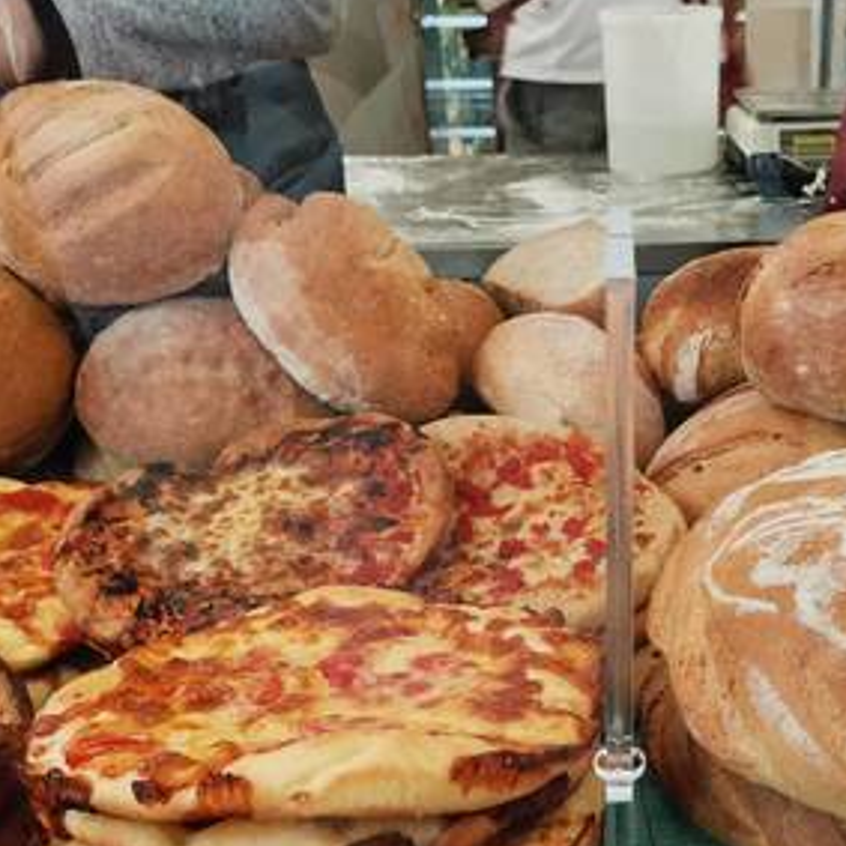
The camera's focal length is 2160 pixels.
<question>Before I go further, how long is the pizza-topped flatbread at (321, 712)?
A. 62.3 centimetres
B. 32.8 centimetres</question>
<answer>B</answer>
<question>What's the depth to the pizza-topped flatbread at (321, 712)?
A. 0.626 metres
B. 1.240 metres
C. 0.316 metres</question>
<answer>B</answer>
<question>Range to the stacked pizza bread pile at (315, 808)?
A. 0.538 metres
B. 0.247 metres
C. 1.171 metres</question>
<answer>C</answer>
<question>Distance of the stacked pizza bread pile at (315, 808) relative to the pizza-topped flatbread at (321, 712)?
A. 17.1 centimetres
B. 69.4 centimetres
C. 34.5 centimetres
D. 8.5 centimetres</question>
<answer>D</answer>
